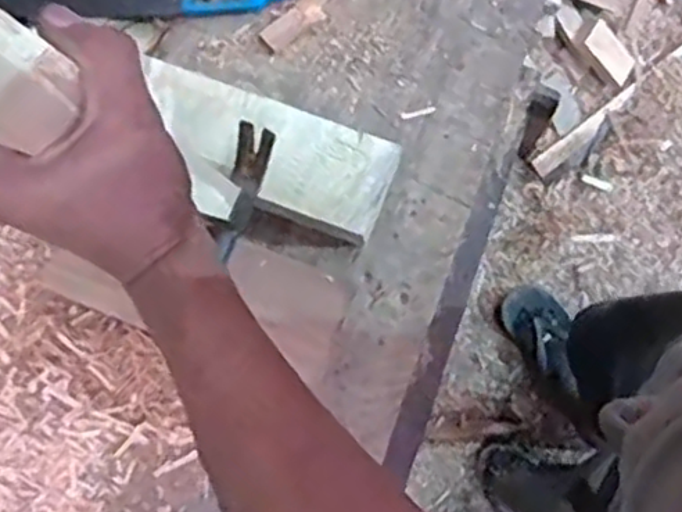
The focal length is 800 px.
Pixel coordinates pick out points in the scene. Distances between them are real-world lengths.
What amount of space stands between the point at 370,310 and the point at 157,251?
40.8 cm

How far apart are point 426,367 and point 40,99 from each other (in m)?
0.85

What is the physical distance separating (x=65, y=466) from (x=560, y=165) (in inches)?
41.82

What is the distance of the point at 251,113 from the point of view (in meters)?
0.74

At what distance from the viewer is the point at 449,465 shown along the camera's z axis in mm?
1461

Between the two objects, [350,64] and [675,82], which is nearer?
[350,64]

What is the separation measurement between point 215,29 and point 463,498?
99.1 cm

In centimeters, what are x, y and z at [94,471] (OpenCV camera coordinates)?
(-20.8, 18.1, 74.4)

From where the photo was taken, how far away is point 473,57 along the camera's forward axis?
0.82 metres

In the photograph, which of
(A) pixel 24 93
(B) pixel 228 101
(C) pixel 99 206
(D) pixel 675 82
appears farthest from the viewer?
(D) pixel 675 82

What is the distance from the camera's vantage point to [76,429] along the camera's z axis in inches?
29.37

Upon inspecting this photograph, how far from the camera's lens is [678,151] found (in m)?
1.50

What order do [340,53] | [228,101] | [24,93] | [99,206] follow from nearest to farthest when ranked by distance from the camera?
1. [24,93]
2. [99,206]
3. [228,101]
4. [340,53]

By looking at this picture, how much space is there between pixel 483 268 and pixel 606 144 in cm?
34.1

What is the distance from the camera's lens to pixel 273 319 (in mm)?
730

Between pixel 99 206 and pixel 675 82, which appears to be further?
pixel 675 82

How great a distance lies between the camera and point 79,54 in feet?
1.13

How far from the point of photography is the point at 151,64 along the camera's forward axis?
749 mm

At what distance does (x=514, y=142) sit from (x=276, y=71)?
1.726 feet

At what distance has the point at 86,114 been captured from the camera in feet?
1.15

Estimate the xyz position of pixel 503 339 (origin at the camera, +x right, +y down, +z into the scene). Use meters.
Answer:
(0.307, 0.149, 1.484)

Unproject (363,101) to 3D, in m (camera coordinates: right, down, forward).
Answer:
(0.026, -0.159, 0.805)

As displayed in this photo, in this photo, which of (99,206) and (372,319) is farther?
(372,319)
